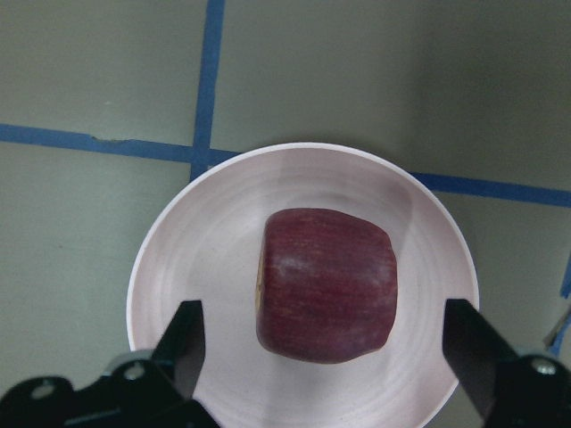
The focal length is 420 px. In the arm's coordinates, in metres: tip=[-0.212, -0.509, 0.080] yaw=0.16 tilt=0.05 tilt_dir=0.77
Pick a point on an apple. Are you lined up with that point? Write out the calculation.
Apple: at (326, 287)
Going straight down, the gripper lands at: (319, 299)
Error right in the picture ≈ 0.003 m
Error up in the picture ≈ 0.005 m
Picture right, in the arm's axes = (cos(yaw), sin(yaw)) = (cos(0.16), sin(0.16)) = (0.987, 0.159)
Picture up, in the arm's axes = (-sin(yaw), cos(yaw)) = (-0.159, 0.987)
Move = error right × picture right + error up × picture up = 0.003 × (0.987, 0.159) + 0.005 × (-0.159, 0.987) = (0.002, 0.005) m
Goal = tip + move = (-0.212, -0.509) + (0.002, 0.005) = (-0.210, -0.504) m
Distance to move = √(0.002² + 0.005²) = 0.005 m
Lined up (within 0.02 m)? 0.005 < 0.02, so yes
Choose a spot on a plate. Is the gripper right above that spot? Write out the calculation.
Plate: at (199, 253)
Going straight down, the gripper lands at: (319, 299)
Error right in the picture ≈ -0.064 m
Error up in the picture ≈ 0.001 m
Picture right, in the arm's axes = (cos(yaw), sin(yaw)) = (cos(0.16), sin(0.16)) = (0.987, 0.159)
Picture up, in the arm's axes = (-sin(yaw), cos(yaw)) = (-0.159, 0.987)
Move = error right × picture right + error up × picture up = -0.064 × (0.987, 0.159) + 0.001 × (-0.159, 0.987) = (-0.063, -0.009) m
Goal = tip + move = (-0.212, -0.509) + (-0.063, -0.009) = (-0.275, -0.518) m
Distance to move = √((-0.063)² + (-0.009)²) = 0.064 m
Lined up (within 0.02 m)? 0.064 ≥ 0.02, so no
